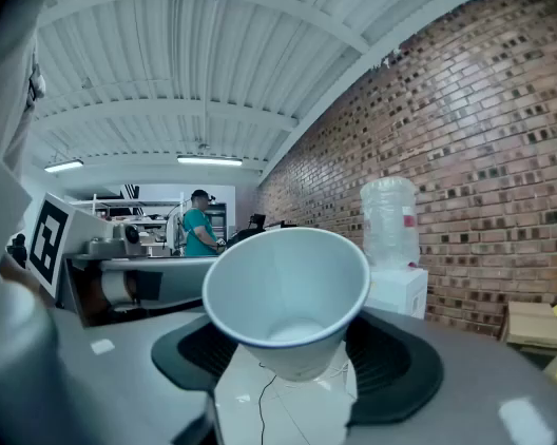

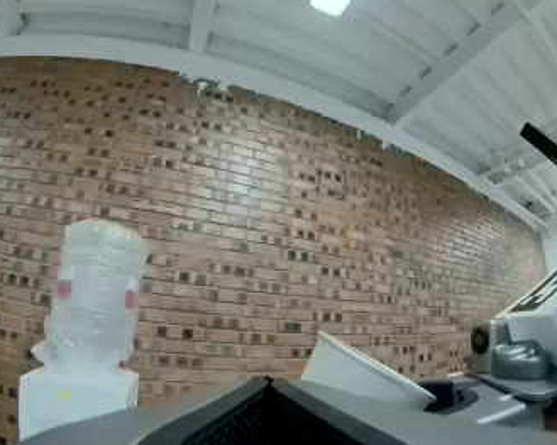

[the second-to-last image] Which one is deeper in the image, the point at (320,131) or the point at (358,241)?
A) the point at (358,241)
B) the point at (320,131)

B)

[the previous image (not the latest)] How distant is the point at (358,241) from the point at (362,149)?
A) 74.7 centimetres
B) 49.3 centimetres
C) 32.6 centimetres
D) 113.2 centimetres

A)

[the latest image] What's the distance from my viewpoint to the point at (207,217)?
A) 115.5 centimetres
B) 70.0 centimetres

A)

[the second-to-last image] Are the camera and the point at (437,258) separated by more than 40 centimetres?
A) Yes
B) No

A)

